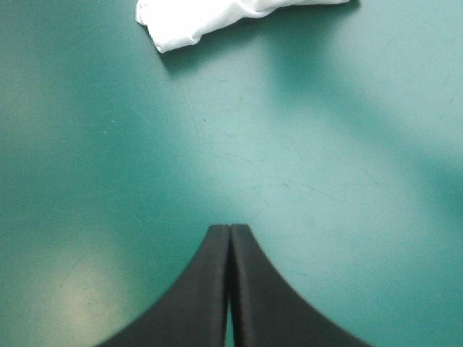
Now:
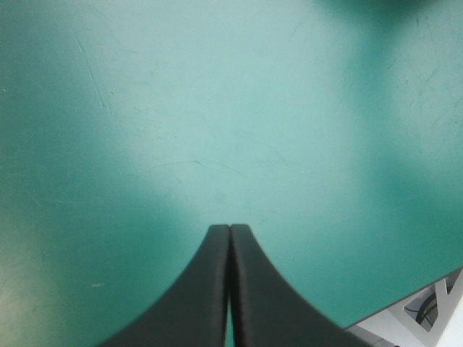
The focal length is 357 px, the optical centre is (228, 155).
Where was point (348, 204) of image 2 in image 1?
[450, 232]
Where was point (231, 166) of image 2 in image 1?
[319, 189]
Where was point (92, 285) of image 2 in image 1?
hidden
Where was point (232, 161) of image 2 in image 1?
[320, 184]
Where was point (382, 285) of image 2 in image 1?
out of view
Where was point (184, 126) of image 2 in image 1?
[271, 150]
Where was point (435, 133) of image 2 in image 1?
out of view
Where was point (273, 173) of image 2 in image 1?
[364, 197]
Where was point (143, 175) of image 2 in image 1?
[233, 197]
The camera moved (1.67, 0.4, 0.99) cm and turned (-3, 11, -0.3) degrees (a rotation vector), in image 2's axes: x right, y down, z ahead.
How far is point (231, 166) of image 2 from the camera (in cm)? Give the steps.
In image 1: (319, 189)
Lens distortion: small
Corrected for the turn = (319, 189) rotated by (3, -11, 0.3) degrees = (248, 170)
Disparity in x = 248 − 231 = 17 px
Pixels from centre = 248 − 228 = 20 px
Depth = (focal length × move right − pixels from centre × move ahead) ÷ disparity = (357 × 1.67 − 20 × 0.99) ÷ 17 = (596.19 − 19.8) ÷ 17 = 576.39 ÷ 17 = 33.9 cm
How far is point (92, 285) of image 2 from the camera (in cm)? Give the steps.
In image 1: hidden, so can't triangulate
Depth by eye ≈ 30.6 cm
